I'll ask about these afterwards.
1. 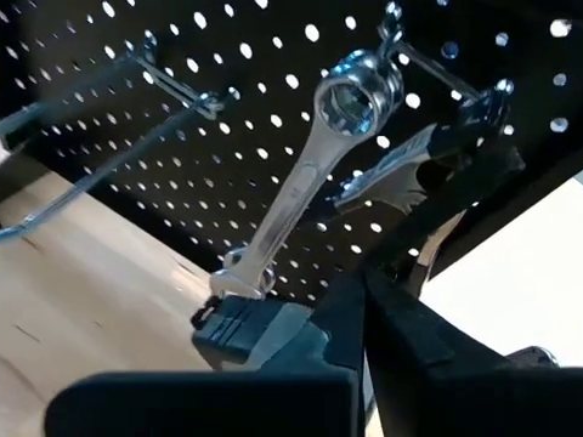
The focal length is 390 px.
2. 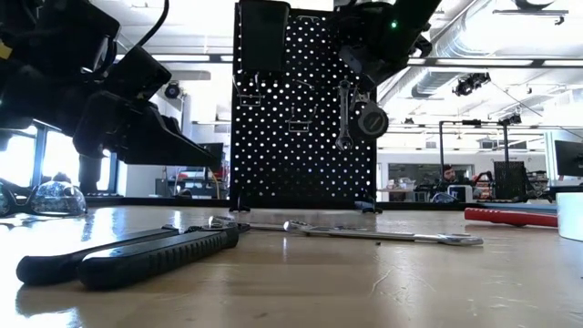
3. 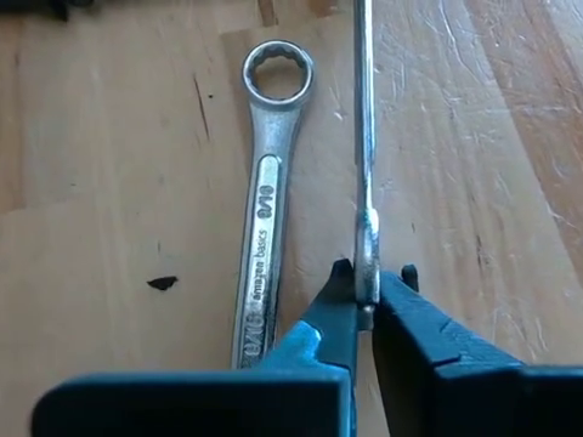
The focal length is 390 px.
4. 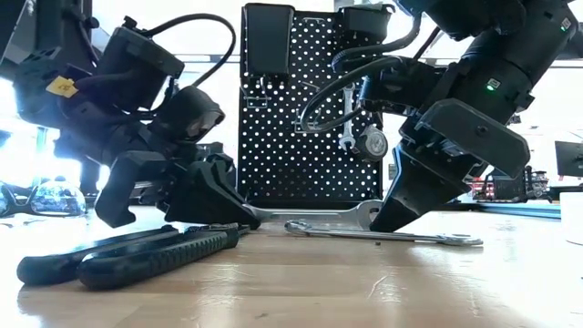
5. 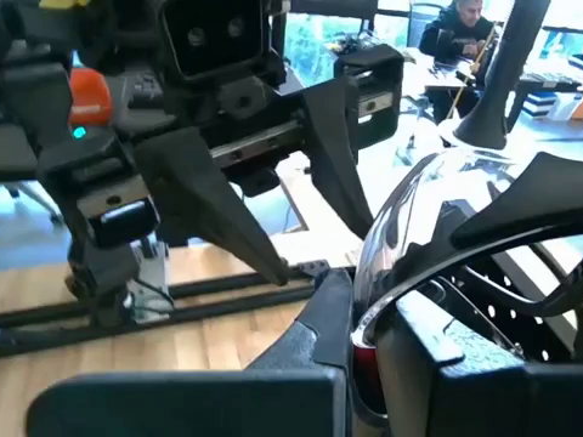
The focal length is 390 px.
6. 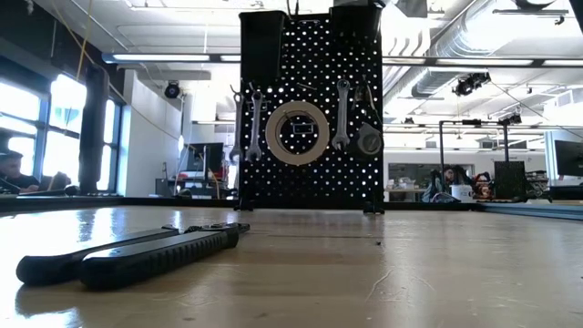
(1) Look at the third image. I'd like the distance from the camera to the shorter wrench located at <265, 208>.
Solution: Roughly 11.6 centimeters from the viewpoint.
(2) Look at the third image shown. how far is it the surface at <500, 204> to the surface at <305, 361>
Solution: Roughly 8.1 centimeters in a straight line.
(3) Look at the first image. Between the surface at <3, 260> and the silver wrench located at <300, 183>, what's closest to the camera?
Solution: Should be the silver wrench located at <300, 183>.
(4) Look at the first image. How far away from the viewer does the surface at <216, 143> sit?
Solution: Roughly 23.6 centimeters from the viewpoint.
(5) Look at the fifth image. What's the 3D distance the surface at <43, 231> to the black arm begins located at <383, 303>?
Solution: approx 226.6 centimeters
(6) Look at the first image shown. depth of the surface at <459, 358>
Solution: Maybe 5.8 centimeters.
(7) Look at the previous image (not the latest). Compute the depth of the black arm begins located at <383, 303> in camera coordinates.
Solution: Roughly 8.5 centimeters.
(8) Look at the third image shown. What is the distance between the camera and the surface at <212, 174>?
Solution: I'd say 12.2 centimeters.
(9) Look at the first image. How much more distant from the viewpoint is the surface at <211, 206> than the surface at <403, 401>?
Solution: The gap is 21.6 centimeters.
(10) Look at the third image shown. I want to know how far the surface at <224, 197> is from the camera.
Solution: I'd estimate 12.0 centimeters.
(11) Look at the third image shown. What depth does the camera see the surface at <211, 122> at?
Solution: Roughly 12.5 centimeters from the viewpoint.
